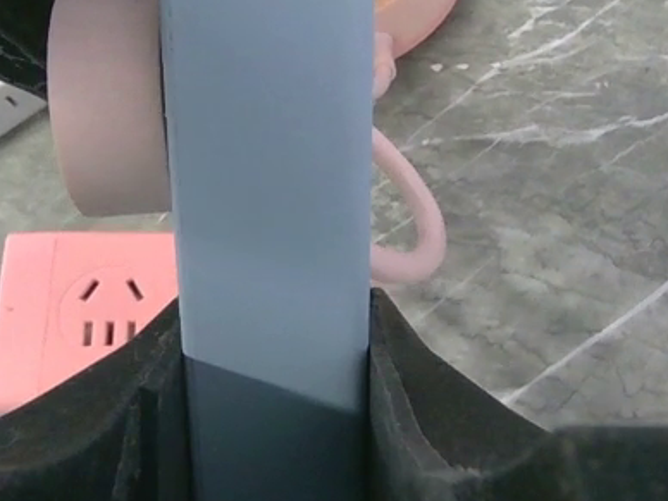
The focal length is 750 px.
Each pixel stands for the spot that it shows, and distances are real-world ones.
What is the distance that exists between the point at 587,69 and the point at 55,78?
232 millimetres

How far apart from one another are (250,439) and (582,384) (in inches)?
6.13

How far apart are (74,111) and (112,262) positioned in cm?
14.2

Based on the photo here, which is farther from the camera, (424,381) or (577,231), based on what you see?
(577,231)

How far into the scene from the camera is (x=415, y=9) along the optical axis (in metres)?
0.297

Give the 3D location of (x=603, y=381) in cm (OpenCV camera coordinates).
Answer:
(8.4, 4.0, 23.7)

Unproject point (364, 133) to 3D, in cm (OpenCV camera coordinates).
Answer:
(0.4, -1.6, 9.8)

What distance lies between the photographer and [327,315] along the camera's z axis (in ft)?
0.348

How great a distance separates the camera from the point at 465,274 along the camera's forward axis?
265 millimetres

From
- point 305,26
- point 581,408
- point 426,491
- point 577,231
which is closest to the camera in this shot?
point 426,491

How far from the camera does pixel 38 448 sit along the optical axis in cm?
7.1

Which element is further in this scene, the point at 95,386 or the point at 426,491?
the point at 95,386

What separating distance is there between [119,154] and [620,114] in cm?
21.8

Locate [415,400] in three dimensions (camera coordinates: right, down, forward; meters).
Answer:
(0.010, 0.018, 0.091)

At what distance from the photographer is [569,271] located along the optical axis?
0.254 m

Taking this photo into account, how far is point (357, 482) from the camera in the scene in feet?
0.380

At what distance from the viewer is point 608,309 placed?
0.245 m

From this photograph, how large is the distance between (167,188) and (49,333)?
13.4 cm

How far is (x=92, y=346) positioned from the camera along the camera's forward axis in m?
0.220

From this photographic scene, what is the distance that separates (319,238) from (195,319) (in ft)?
0.069

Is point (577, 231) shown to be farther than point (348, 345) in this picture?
Yes

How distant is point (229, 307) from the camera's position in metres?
0.105

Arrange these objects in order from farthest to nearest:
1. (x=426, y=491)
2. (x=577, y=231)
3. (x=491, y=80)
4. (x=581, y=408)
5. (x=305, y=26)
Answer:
(x=491, y=80)
(x=577, y=231)
(x=581, y=408)
(x=305, y=26)
(x=426, y=491)
